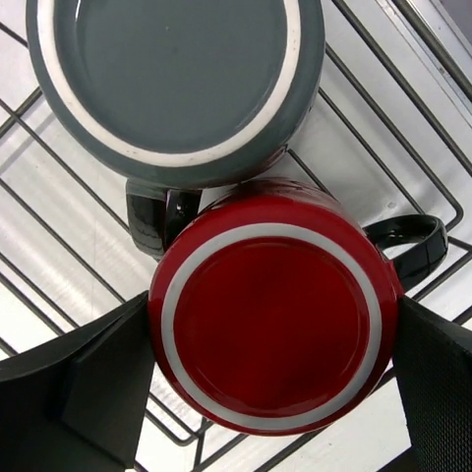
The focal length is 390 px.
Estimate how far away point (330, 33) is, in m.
0.21
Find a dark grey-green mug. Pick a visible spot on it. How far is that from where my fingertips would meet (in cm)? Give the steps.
Where the fingertips would meet: pixel (271, 288), depth ≈ 14.9 cm
Dark grey-green mug: pixel (174, 80), depth ≈ 10.7 cm
Ahead = object depth - fingertip depth = 10.7 - 14.9 = -4.2 cm
Right of the fingertips ≈ -2.7 cm
Down from the fingertips ≈ -6.3 cm
Straight-line distance = √(ahead² + right² + down²) = √((-4.2)² + (-2.7)² + (-6.3)²) = 8.0 cm
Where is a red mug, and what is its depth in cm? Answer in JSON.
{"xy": [272, 316], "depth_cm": 12.0}
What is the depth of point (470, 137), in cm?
22.0
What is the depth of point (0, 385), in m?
0.06
